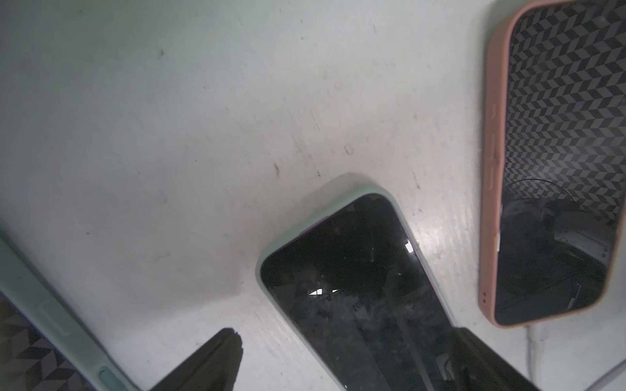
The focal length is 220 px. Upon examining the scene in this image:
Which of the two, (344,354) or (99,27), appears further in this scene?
(344,354)

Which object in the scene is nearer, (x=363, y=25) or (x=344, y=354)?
(x=363, y=25)

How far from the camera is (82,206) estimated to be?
9.5 cm

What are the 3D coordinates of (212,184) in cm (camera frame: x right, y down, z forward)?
(-5.0, -0.8, 9.8)

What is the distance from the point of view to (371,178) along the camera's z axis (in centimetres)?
10.4

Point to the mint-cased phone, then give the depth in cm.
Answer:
(355, 287), 11.4 cm

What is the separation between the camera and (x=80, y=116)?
0.09 m

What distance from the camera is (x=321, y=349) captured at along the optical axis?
0.408ft

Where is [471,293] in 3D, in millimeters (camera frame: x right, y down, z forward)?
(85, 49, 127)

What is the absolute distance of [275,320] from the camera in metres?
0.12

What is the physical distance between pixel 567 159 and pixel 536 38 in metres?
0.05

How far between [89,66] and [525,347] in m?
0.27

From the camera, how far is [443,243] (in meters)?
0.12

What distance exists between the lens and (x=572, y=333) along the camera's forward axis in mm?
140

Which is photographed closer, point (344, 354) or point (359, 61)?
point (359, 61)

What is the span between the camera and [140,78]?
0.281 ft

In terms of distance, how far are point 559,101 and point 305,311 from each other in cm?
15.0

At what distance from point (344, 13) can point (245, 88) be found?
4.8 centimetres
